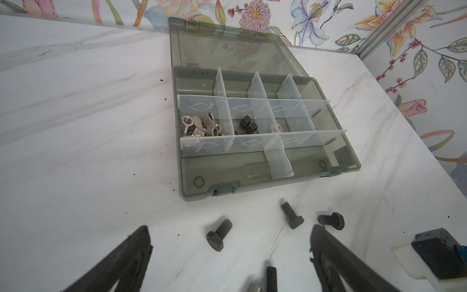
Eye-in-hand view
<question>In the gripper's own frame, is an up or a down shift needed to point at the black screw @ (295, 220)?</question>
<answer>down</answer>
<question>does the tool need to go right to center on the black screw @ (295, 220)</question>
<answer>Yep</answer>
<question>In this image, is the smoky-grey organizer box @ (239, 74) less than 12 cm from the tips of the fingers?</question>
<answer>Nope</answer>
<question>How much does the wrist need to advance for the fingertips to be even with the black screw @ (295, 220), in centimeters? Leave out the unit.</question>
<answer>10.2</answer>
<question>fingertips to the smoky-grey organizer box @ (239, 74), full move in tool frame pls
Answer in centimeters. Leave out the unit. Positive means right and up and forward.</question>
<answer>1.9, 5.5, 26.3</answer>
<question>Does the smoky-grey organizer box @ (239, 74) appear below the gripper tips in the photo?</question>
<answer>Nope</answer>
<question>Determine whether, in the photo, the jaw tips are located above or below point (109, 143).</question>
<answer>Below</answer>
